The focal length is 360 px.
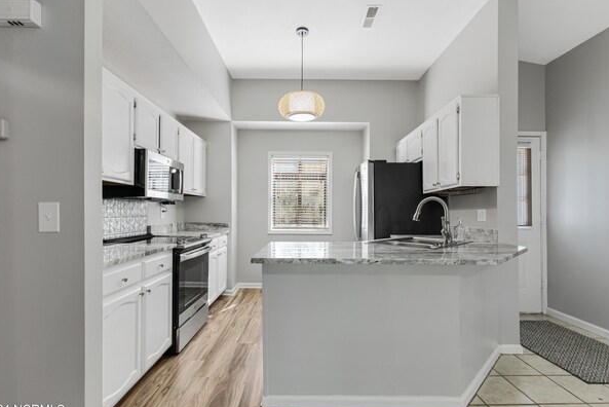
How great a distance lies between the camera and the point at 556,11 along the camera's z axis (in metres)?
3.20

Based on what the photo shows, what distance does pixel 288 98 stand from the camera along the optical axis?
333cm

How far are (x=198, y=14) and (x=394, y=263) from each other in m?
2.92

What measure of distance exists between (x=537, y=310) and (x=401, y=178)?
222cm

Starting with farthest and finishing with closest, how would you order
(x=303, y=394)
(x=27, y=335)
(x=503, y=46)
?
(x=503, y=46)
(x=303, y=394)
(x=27, y=335)

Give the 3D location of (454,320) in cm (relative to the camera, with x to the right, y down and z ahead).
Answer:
(84, 65, 199)

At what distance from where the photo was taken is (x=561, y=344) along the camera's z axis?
305 centimetres

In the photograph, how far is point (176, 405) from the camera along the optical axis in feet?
6.77

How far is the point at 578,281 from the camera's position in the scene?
3626 millimetres

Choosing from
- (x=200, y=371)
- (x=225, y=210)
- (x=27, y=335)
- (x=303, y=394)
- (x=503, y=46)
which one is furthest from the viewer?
(x=225, y=210)

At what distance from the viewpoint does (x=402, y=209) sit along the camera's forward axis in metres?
3.76

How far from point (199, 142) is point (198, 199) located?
780 mm

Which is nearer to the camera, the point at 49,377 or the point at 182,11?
the point at 49,377

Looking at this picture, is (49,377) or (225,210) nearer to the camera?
(49,377)

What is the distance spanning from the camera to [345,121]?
16.3ft

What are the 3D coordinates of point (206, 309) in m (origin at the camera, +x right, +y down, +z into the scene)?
(-0.99, 1.08, 3.58)

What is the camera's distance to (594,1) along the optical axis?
9.89ft

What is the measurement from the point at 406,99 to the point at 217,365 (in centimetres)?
412

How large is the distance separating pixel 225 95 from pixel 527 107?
3552 millimetres

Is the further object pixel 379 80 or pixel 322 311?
pixel 379 80

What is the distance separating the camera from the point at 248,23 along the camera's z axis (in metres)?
3.51

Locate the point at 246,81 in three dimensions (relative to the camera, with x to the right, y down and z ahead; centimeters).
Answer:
(-79, -168, 493)

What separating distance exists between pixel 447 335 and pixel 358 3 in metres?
2.80
